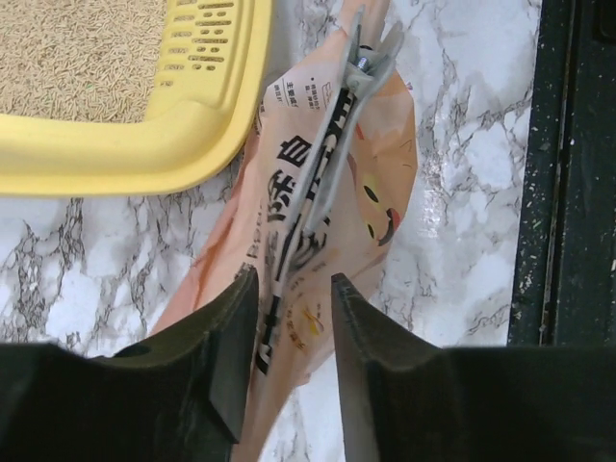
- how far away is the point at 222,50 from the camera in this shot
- Around 9.5 in
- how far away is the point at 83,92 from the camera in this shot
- Around 12.6 in
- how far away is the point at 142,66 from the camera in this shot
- Around 13.0 in
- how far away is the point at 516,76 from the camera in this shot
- Around 13.1 in
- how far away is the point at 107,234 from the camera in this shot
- Around 12.7 in
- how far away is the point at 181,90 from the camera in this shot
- Around 9.5 in
